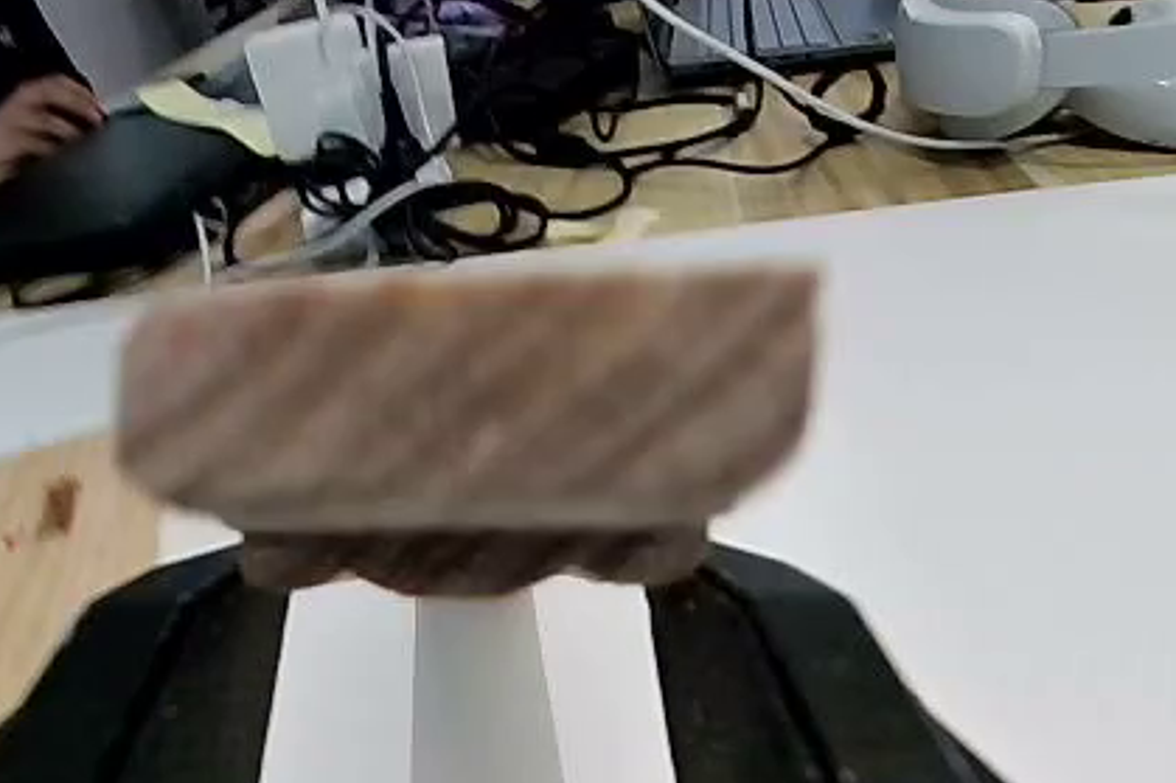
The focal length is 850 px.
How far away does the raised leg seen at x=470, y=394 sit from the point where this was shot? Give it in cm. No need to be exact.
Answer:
about 6 centimetres
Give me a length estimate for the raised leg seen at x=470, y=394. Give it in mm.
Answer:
about 52 millimetres
